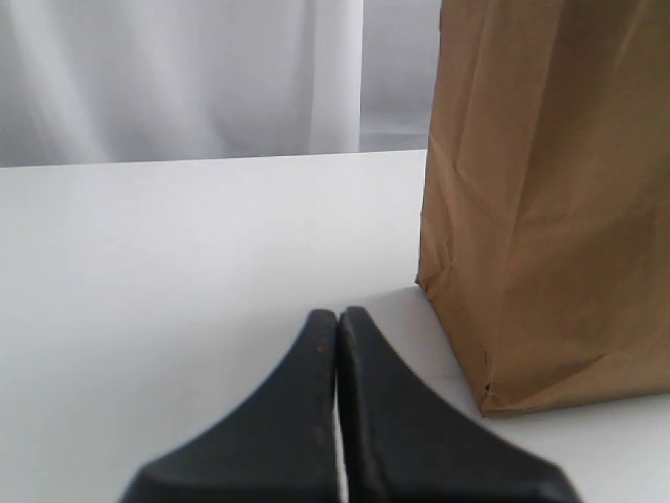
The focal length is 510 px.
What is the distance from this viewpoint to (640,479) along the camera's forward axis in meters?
0.28

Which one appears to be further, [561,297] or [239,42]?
[239,42]

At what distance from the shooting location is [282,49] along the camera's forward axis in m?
0.64

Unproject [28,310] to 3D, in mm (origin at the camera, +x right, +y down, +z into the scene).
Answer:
(-241, 65, 413)

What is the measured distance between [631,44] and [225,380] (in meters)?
0.29

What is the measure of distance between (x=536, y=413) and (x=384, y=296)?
14.0 cm

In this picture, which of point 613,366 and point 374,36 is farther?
point 374,36

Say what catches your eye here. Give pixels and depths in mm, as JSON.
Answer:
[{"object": "white curtain", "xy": [179, 73], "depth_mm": 644}, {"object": "bag", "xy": [544, 200], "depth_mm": 243}]

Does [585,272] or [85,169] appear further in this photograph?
[85,169]

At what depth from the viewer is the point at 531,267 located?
0.862ft

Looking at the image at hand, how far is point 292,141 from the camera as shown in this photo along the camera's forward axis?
0.70 metres

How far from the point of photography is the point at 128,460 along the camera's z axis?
11.80 inches

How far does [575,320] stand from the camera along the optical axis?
10.94 inches

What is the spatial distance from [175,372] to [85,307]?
11.4 cm

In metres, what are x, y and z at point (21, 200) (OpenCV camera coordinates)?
(-0.338, -0.030, 0.565)

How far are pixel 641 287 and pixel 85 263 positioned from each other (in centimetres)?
42.9

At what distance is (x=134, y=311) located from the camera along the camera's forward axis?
0.41m

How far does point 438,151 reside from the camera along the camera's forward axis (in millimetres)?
338
